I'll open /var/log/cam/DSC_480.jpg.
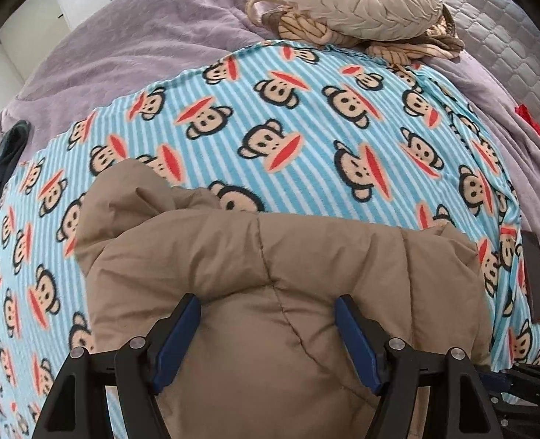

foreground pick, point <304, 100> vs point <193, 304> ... point <193, 304>
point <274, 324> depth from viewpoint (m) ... 0.110
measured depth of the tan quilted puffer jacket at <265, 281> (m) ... 0.118
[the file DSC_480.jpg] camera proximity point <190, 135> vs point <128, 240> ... point <128, 240>
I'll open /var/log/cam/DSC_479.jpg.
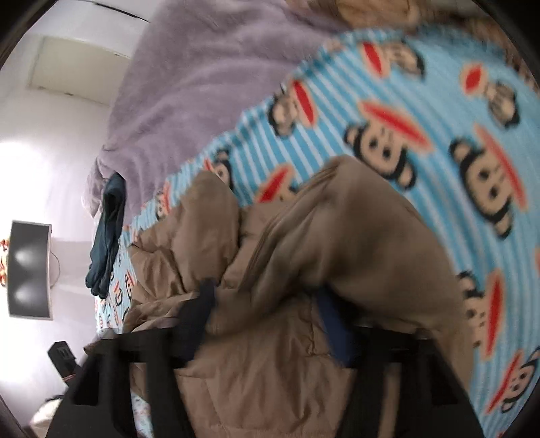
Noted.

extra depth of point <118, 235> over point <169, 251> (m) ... 0.290
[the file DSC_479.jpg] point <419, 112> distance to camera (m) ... 0.120
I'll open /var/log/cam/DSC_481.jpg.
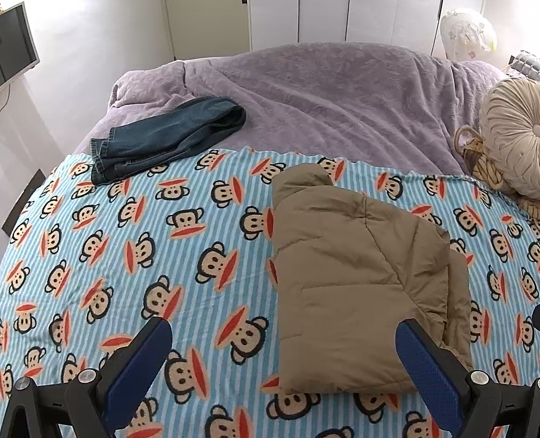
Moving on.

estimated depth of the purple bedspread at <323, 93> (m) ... 0.840
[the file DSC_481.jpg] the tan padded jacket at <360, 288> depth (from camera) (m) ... 0.308
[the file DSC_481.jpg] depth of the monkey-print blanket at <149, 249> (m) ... 0.471
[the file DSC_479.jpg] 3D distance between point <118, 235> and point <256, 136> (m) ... 0.547
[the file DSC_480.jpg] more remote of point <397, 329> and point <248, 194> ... point <248, 194>
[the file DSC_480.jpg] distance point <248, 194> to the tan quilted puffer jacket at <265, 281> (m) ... 0.139
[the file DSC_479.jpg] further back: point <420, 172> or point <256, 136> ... point <256, 136>
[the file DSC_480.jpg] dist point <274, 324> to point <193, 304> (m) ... 0.043
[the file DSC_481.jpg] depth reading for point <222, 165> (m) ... 0.620
